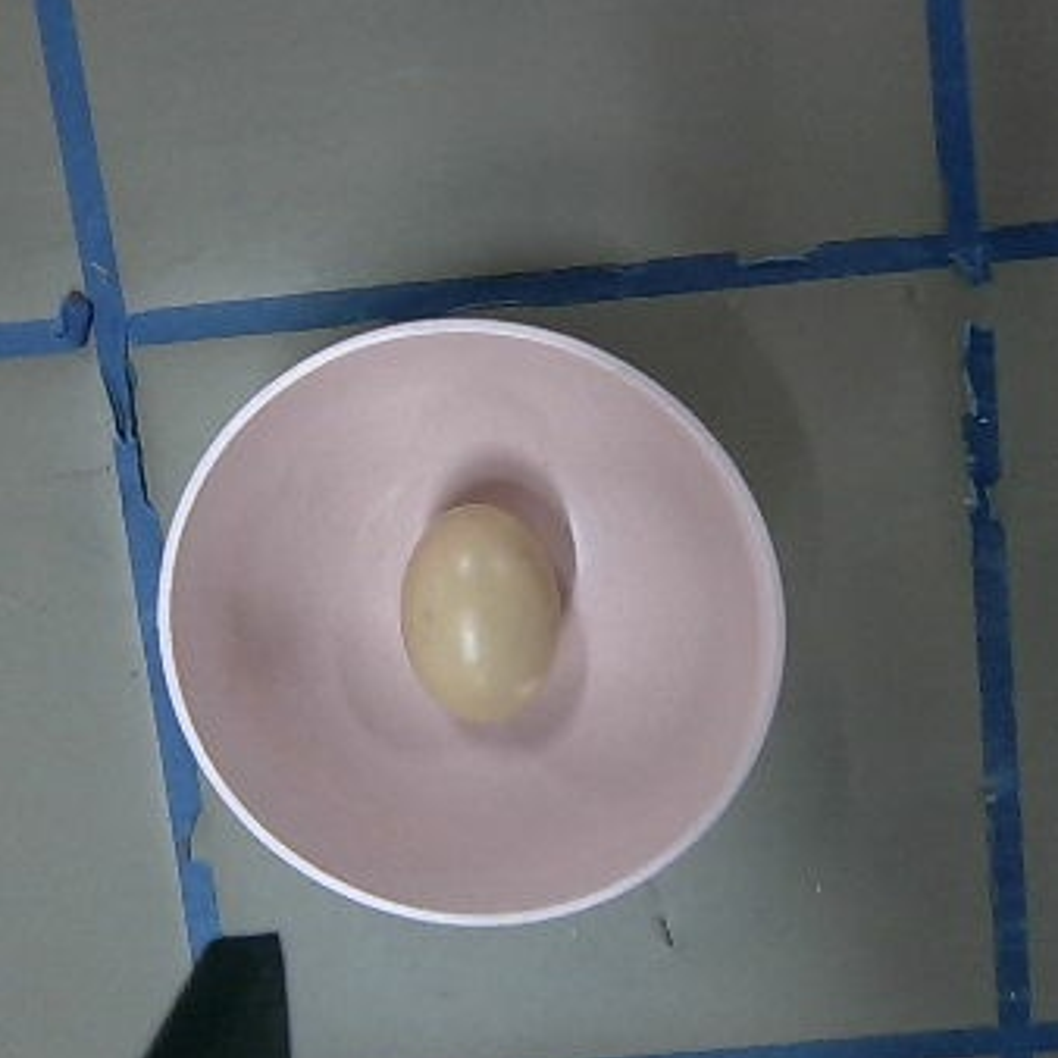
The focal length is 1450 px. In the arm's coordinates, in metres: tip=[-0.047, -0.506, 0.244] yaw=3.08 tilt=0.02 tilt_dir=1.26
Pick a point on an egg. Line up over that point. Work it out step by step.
Egg: at (483, 599)
Going straight down, the gripper lands at: (663, 545)
Error right in the image ≈ -0.047 m
Error up in the image ≈ -0.010 m
Image right, in the arm's axes = (cos(yaw), sin(yaw)) = (cos(3.08), sin(3.08)) = (-0.998, 0.062)
Image up, in the arm's axes = (-sin(yaw), cos(yaw)) = (-0.062, -0.998)
Move = error right * image right + error up * image up = -0.047 * (-0.998, 0.062) + (-0.010) * (-0.062, -0.998) = (0.048, 0.007) m
New position = tip + move = (-0.047, -0.506) + (0.048, 0.007) = (0.001, -0.499) m
Distance to move = sqrt(0.048^2 + 0.007^2) = 0.049 m
Lined up already (within 0.02 m)? 0.049 >= 0.02, so no
